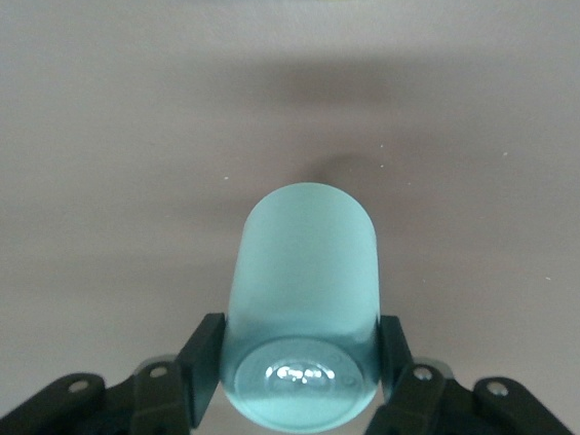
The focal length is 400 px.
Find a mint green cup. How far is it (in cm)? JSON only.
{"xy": [300, 353], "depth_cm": 12.6}
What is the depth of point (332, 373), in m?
0.129
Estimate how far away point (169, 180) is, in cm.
29.8
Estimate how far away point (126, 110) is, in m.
0.278
